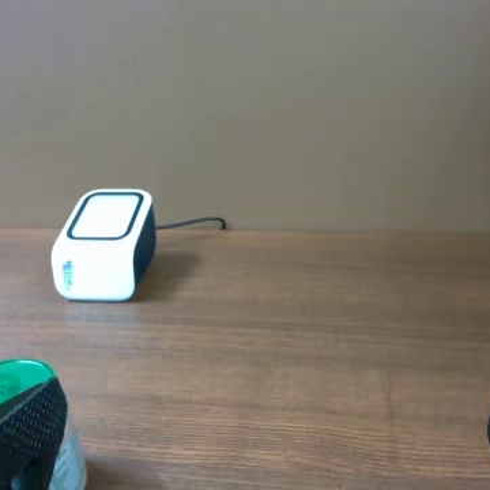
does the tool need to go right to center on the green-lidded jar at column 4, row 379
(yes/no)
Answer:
no
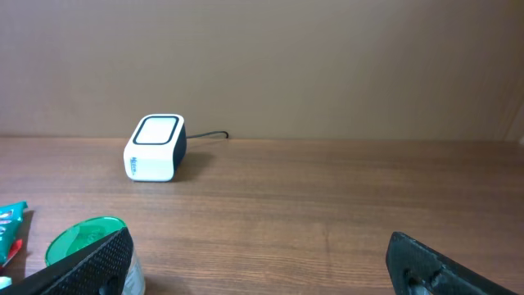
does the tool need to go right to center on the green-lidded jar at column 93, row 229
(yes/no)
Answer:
no
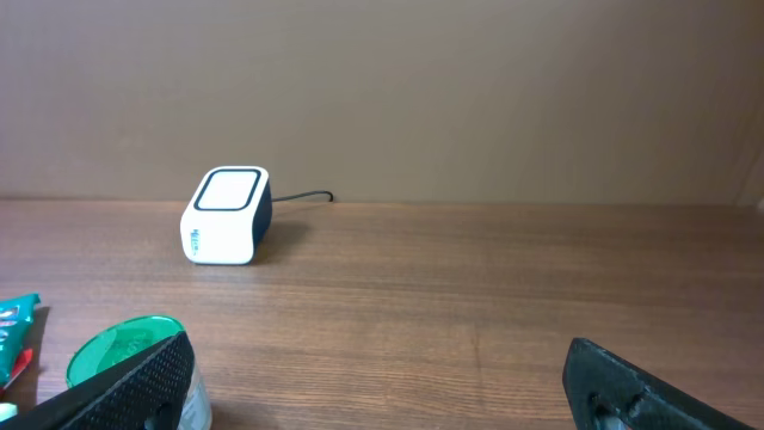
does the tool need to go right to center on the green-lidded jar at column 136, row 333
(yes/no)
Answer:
no
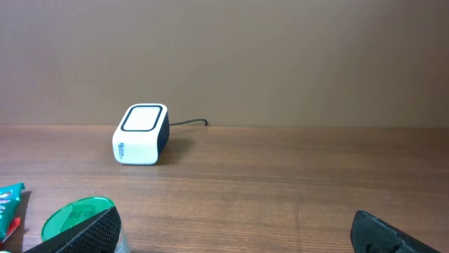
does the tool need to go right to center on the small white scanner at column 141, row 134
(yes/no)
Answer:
no
